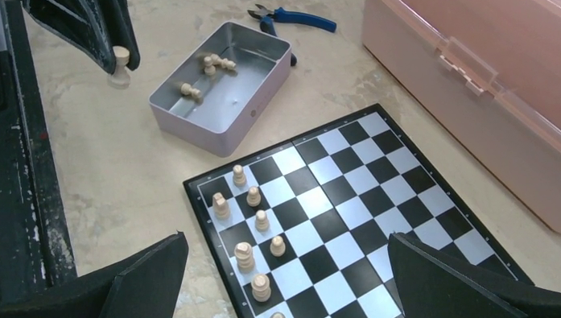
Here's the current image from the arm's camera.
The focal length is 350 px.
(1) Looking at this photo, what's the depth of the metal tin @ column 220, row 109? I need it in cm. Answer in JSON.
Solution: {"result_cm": 49.4}
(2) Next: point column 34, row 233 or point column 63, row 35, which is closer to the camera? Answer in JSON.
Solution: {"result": "point column 63, row 35"}
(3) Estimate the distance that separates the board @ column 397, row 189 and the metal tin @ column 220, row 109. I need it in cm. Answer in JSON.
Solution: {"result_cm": 26.0}
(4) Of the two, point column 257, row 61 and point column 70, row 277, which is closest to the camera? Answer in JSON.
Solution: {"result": "point column 70, row 277"}
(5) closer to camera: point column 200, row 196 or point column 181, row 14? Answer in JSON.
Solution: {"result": "point column 200, row 196"}
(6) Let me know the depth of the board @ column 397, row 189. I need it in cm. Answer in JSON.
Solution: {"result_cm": 41.1}
